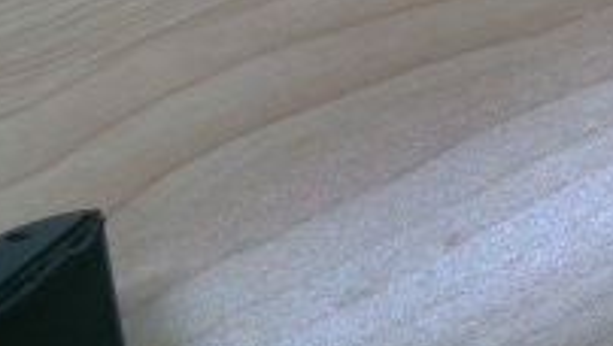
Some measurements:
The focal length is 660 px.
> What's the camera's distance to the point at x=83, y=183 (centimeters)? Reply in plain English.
The point at x=83, y=183 is at a depth of 11.5 cm.
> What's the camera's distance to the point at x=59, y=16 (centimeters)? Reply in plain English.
The point at x=59, y=16 is at a depth of 13.3 cm.
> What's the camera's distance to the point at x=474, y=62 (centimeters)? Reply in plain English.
The point at x=474, y=62 is at a depth of 11.8 cm.
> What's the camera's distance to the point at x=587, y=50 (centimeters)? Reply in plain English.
The point at x=587, y=50 is at a depth of 11.6 cm.
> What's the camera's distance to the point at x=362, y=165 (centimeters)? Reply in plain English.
The point at x=362, y=165 is at a depth of 11.0 cm.
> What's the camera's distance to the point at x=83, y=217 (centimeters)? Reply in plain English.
The point at x=83, y=217 is at a depth of 8.7 cm.
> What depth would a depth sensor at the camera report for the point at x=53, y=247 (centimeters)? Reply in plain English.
Measured from the camera, the point at x=53, y=247 is 8.0 cm away.
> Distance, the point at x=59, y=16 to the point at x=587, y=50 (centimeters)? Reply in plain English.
A straight line from the point at x=59, y=16 to the point at x=587, y=50 would be 9.7 cm long.
